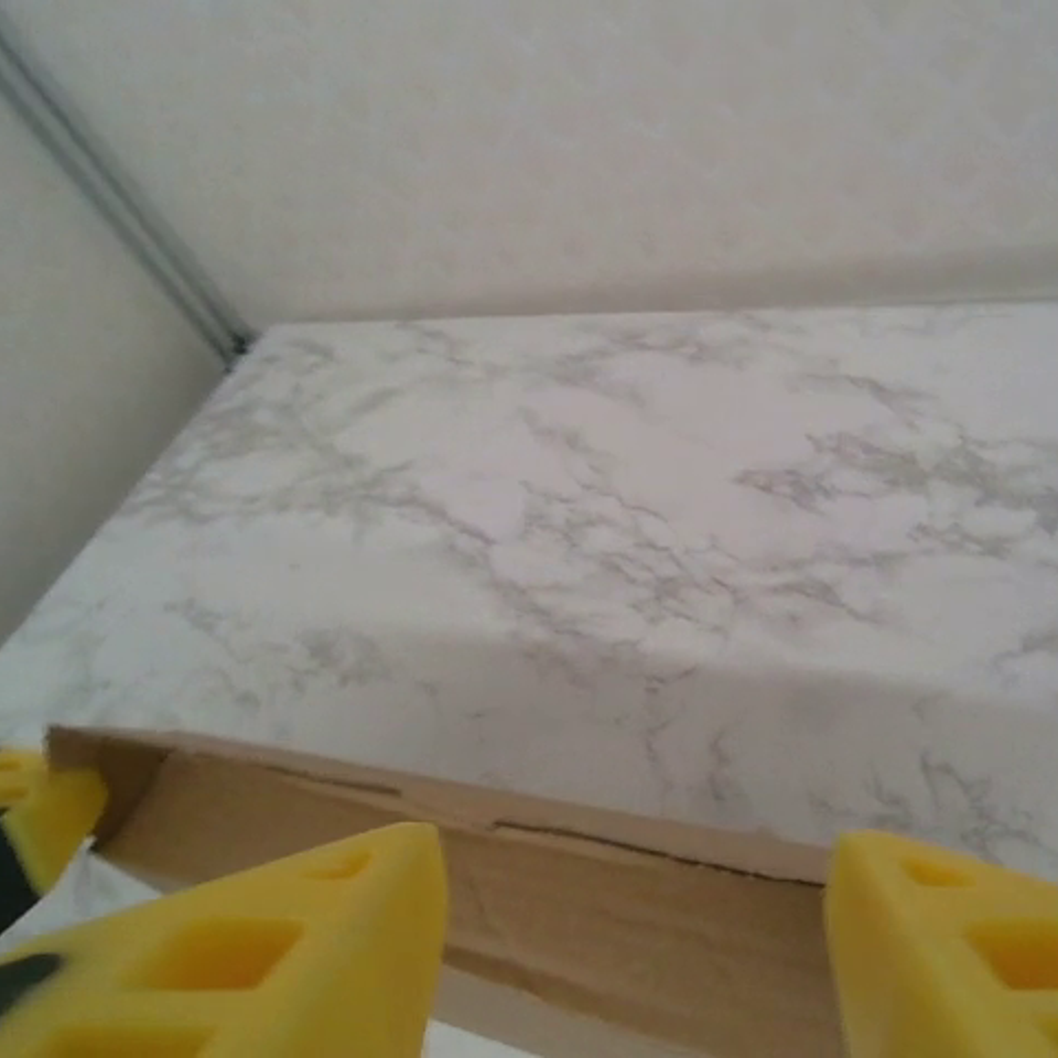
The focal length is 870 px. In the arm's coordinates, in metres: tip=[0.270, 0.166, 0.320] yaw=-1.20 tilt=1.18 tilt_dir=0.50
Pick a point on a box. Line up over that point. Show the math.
Box: at (616, 935)
Going straight down, the gripper lands: below the picture
Gap right in the picture ≈ -0.051 m
Gap up in the picture ≈ 0.040 m
Picture right, in the arm's axes = (cos(yaw), sin(yaw)) = (cos(-1.20), sin(-1.20)) = (0.362, -0.932)
Picture up, in the arm's axes = (-sin(yaw), cos(yaw)) = (0.932, 0.362)
Move = gap right × picture right + gap up × picture up = -0.051 × (0.362, -0.932) + 0.040 × (0.932, 0.362) = (0.019, 0.062) m
New position = tip + move = (0.270, 0.166) + (0.019, 0.062) = (0.289, 0.228) m
Length of the move = √(0.019² + 0.062²) = 0.065 m
Lined up already (within 0.02 m)? 0.065 ≥ 0.02, so no
